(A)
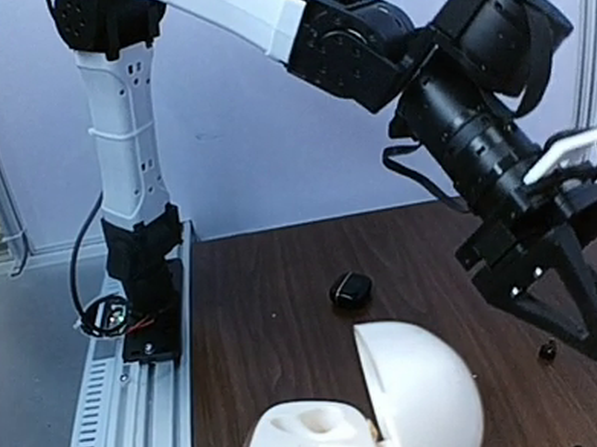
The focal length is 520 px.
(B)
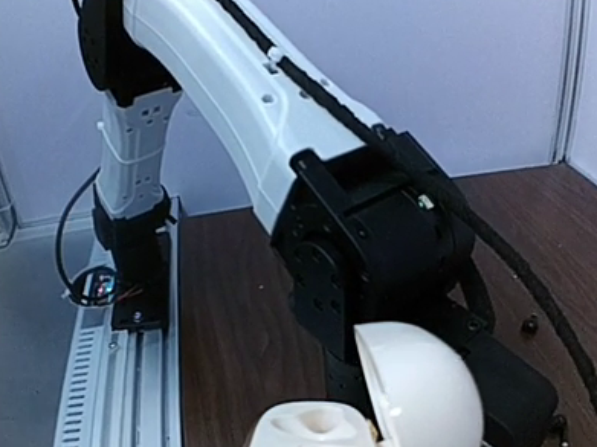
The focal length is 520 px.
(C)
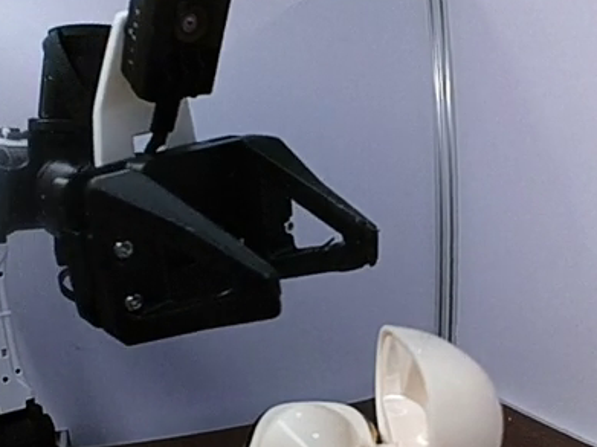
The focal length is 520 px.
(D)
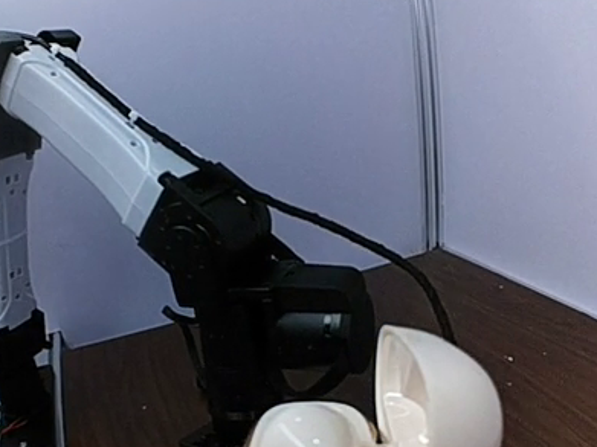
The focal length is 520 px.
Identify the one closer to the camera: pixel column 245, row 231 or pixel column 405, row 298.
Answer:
pixel column 245, row 231
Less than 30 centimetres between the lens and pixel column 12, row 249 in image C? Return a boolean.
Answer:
false
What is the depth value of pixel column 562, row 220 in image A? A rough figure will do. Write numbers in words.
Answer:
twenty-six centimetres
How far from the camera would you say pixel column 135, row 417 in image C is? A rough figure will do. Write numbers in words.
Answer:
seventy-seven centimetres
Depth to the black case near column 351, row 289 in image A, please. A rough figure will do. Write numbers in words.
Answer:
sixty-one centimetres
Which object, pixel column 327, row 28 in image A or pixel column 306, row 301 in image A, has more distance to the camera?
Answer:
pixel column 306, row 301 in image A
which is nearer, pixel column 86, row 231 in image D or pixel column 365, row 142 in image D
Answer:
pixel column 86, row 231 in image D
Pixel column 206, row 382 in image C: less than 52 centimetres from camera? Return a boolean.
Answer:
false
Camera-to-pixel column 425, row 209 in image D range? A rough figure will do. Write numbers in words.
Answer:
one hundred one centimetres
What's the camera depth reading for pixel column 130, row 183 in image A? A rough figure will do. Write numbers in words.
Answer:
fifty-one centimetres
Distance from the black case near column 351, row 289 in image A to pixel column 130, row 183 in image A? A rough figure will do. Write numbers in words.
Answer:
twenty-eight centimetres
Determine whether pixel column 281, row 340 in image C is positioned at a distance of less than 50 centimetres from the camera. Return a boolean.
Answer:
false
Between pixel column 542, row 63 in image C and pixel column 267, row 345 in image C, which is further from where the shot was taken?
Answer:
pixel column 267, row 345 in image C
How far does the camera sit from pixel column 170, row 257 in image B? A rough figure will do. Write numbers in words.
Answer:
sixty-nine centimetres
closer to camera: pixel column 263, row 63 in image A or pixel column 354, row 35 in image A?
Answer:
pixel column 354, row 35 in image A
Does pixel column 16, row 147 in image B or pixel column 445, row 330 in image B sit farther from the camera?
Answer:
pixel column 16, row 147 in image B
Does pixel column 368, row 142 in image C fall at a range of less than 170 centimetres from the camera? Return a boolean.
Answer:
true
